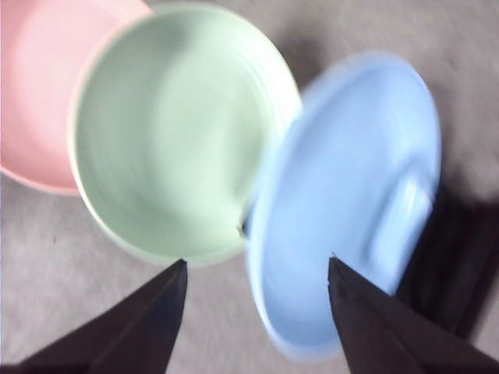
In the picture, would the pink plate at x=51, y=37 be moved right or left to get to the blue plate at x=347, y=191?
Right.

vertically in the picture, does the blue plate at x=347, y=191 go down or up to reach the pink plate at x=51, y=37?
Up.

